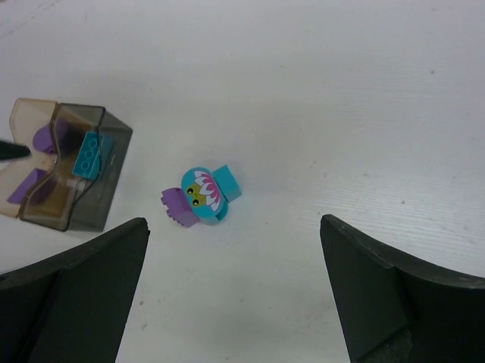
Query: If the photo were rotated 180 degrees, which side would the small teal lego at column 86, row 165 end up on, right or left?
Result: Right
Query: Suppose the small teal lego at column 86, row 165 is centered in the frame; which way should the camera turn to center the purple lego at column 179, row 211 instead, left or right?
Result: Right
